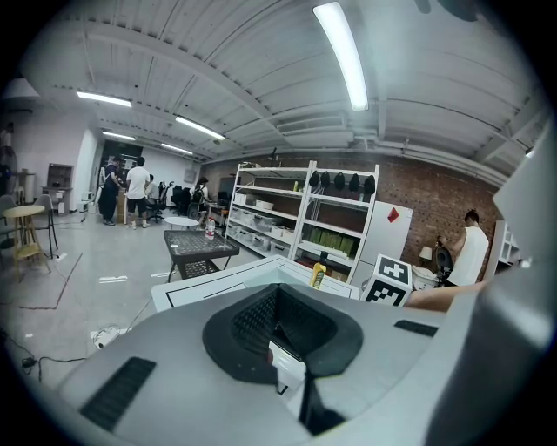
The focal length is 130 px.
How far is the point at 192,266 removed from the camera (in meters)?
1.216

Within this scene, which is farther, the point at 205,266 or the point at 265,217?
the point at 265,217

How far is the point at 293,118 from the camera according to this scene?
2145 millimetres

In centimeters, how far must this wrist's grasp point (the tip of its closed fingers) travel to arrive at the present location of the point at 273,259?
80.4

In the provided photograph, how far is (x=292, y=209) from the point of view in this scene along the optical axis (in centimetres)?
281.6

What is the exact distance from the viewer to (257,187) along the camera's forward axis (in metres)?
2.734

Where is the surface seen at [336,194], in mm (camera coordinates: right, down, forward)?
(1082, -496, 2258)

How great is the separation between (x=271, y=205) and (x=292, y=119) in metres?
1.801

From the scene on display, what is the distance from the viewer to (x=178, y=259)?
0.821 meters

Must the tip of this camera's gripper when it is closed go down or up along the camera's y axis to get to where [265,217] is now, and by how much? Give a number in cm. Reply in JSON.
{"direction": "up", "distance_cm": 13.7}

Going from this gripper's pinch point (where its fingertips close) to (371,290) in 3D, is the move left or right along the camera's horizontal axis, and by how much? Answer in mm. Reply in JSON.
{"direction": "right", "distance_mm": 141}

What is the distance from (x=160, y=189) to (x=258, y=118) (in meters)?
3.958

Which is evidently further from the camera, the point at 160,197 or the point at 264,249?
the point at 160,197

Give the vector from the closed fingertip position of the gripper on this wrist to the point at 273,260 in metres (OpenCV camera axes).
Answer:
(-0.032, 0.207, 0.759)

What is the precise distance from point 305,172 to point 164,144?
17.062ft

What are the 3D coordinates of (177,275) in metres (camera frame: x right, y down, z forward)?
(-1.411, 0.762, 1.511)

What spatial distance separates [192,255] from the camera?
90.6 centimetres

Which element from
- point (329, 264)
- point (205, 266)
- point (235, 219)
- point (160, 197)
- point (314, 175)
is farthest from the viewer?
point (160, 197)

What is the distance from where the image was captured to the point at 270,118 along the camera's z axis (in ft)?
6.619

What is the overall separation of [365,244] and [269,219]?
167.2 centimetres

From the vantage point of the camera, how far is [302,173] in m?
2.346

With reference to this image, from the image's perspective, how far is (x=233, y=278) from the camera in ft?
1.811

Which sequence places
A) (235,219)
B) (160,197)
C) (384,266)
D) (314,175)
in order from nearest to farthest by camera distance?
(384,266)
(314,175)
(235,219)
(160,197)

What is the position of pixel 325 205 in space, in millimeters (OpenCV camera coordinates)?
(920, -320, 2430)

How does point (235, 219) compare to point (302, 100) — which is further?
point (235, 219)

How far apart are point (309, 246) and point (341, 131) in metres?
1.969

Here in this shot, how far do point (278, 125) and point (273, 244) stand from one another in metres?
2.273
